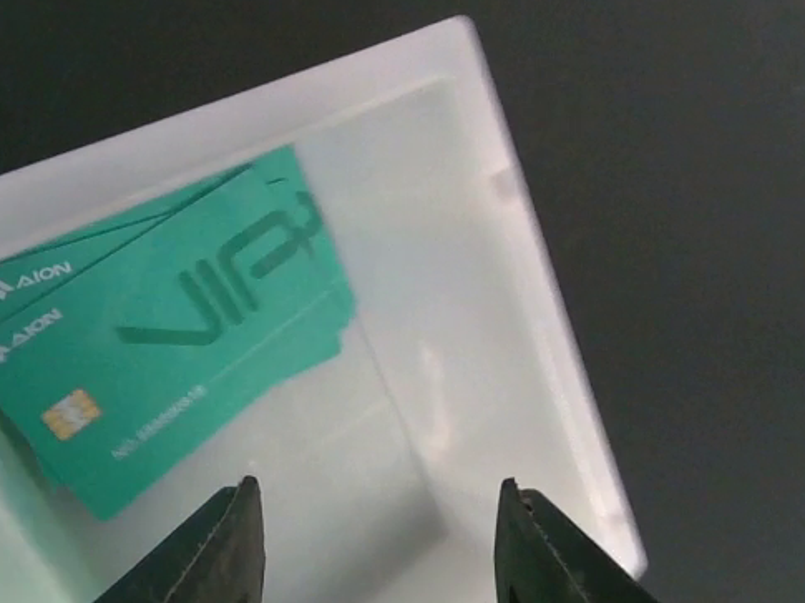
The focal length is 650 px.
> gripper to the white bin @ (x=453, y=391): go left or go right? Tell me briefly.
The white bin @ (x=453, y=391)? right.
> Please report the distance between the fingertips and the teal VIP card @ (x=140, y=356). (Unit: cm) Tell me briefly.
Roughly 9.5 cm.
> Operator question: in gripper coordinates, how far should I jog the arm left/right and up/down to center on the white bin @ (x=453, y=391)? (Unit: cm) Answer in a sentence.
Shift 2.0 cm to the right and 3.0 cm down.
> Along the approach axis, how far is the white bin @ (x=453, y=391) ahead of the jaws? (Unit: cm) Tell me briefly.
8.0 cm more.
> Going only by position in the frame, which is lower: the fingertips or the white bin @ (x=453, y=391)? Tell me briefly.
In the frame, the fingertips appear lower than the white bin @ (x=453, y=391).
